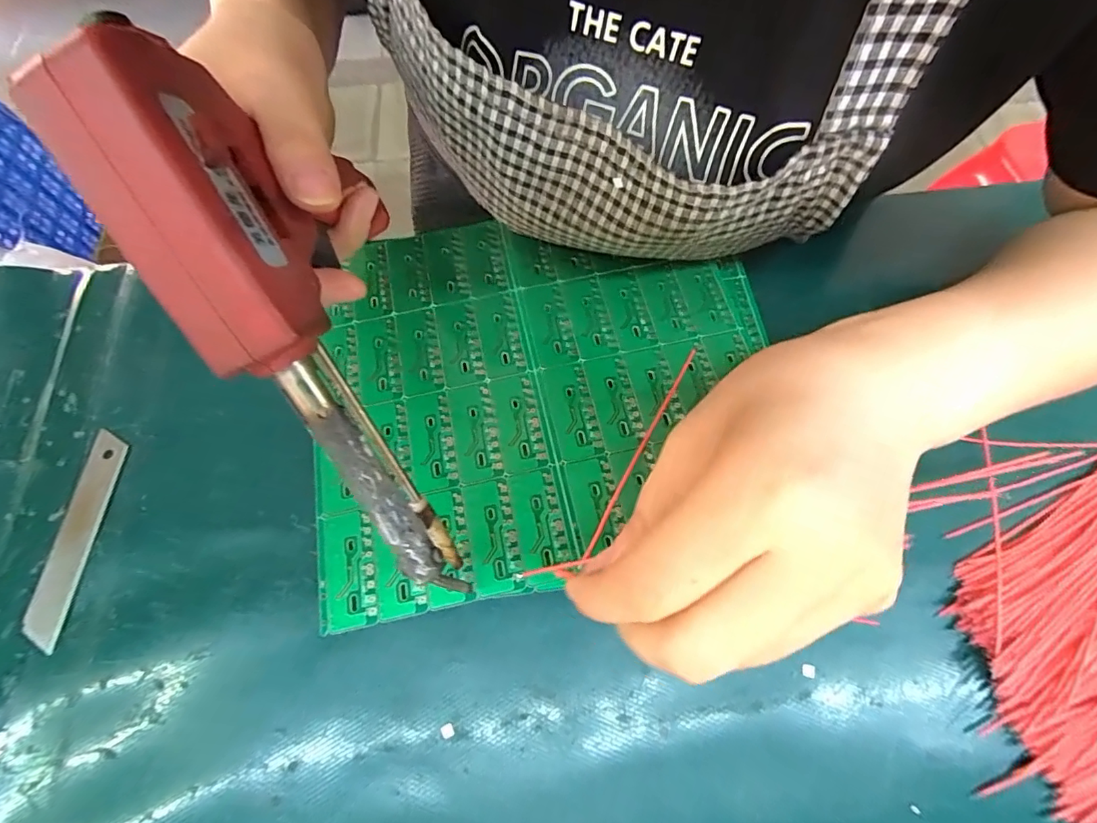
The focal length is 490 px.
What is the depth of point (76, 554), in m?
0.229
